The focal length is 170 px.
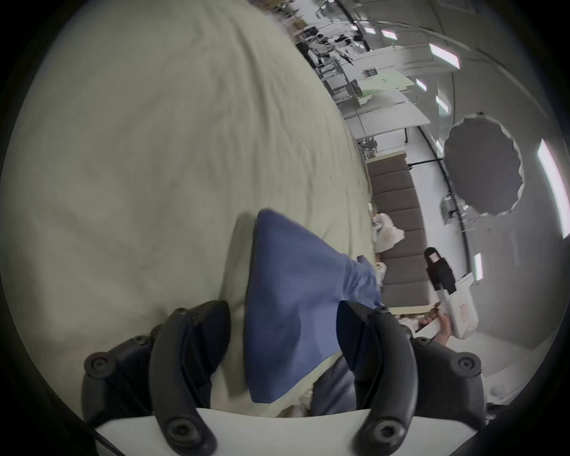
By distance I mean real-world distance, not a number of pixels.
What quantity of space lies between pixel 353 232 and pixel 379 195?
89.2 cm

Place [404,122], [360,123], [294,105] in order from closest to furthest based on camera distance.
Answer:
[294,105] < [404,122] < [360,123]

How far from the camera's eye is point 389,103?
236.1 centimetres

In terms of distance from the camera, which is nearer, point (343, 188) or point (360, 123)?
point (343, 188)

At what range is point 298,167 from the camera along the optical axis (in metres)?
0.20

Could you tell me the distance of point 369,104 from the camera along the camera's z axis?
2.67 metres

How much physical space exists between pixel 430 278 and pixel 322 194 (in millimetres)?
340

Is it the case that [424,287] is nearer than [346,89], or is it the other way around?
[424,287]

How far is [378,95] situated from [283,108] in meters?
4.28

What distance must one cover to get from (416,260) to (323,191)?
3.213ft

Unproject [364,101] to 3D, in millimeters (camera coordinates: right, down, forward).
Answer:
(1689, -2722, 2687)

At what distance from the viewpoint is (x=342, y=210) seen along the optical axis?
1.126 feet

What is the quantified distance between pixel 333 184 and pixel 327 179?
0.113 feet

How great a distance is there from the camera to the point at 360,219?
0.53 meters

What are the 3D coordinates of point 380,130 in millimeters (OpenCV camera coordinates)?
(1600, -1639, 2228)

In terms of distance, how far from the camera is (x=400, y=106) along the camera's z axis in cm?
218.1

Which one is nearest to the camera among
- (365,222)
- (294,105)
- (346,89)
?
(294,105)

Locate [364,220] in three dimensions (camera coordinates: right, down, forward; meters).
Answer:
(0.310, -0.030, 0.616)

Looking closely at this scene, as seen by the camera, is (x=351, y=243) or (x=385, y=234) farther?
(x=385, y=234)

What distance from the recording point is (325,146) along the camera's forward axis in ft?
1.04

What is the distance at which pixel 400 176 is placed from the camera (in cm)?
103.6

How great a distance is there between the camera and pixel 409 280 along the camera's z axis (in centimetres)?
82.1

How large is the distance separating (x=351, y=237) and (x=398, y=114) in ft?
10.84
